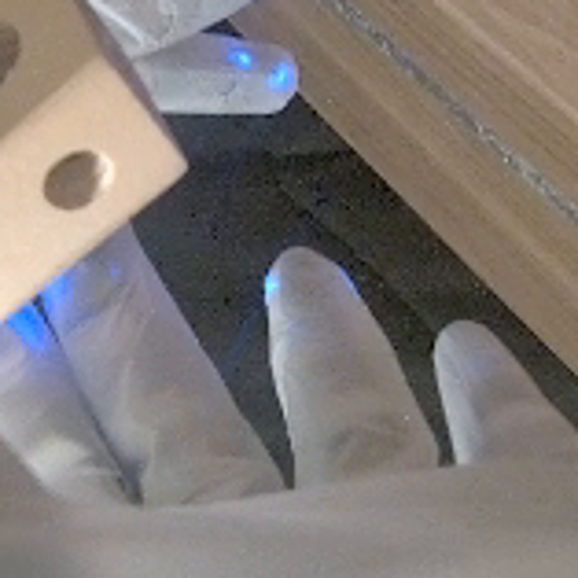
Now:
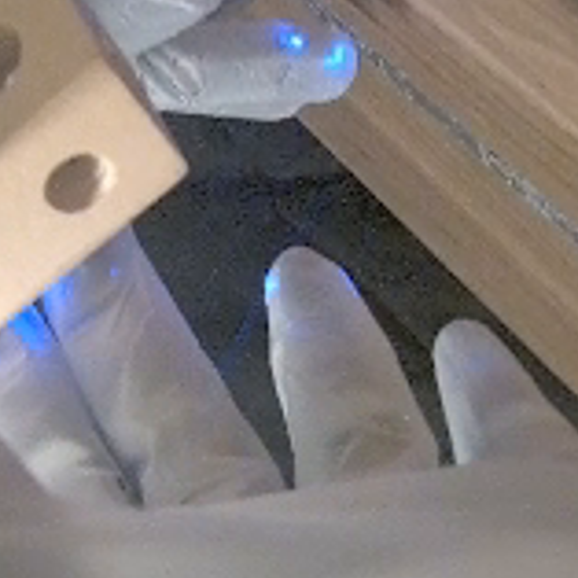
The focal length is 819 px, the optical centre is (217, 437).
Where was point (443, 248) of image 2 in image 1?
[442, 224]
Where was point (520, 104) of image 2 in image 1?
[517, 84]
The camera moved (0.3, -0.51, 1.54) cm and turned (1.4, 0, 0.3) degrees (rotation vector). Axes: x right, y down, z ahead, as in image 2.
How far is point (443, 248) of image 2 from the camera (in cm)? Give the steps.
In image 1: (442, 224)
Lens distortion: small, but non-square pixels can throw off triangulation
Estimated depth: about 56.8 cm
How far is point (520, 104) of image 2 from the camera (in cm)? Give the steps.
In image 1: (517, 84)
Lens distortion: small, but non-square pixels can throw off triangulation
Estimated depth: about 28.1 cm
